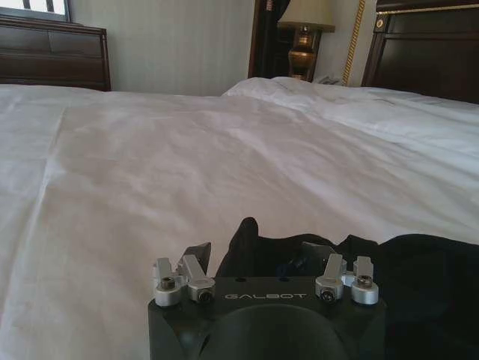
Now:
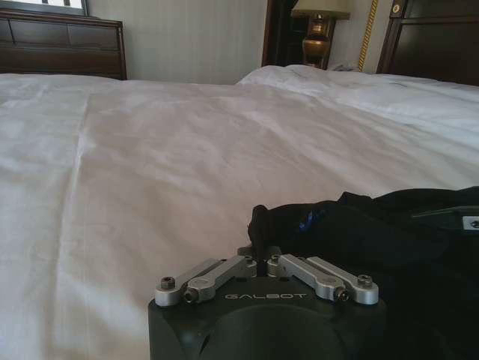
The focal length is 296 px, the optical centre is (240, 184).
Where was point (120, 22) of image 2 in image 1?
[104, 30]
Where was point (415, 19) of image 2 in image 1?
[398, 34]
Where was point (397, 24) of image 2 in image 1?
[381, 38]
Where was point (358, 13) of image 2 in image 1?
[342, 26]
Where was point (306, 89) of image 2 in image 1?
[292, 103]
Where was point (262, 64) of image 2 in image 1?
[248, 76]
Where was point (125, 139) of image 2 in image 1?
[99, 162]
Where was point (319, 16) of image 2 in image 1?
[305, 29]
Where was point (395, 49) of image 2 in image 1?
[379, 63]
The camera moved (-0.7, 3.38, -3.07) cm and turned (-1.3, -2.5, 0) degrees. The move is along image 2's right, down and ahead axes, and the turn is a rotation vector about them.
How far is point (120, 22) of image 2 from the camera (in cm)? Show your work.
Same point in image 1: (104, 30)
Lens distortion: small
Without the rotation = (104, 30) rotated by (1.3, 2.5, 0) degrees = (118, 24)
Shift in x = 118 - 120 = -2 px, too small to triangulate
Estimated depth ≈ 234.4 cm
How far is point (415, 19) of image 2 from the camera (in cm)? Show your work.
Same point in image 1: (398, 34)
Lens distortion: small
Without the rotation = (398, 34) rotated by (1.3, 2.5, 0) degrees = (417, 22)
Shift in y = 22 - 19 = 3 px, too small to triangulate
Estimated depth ≈ 172.1 cm
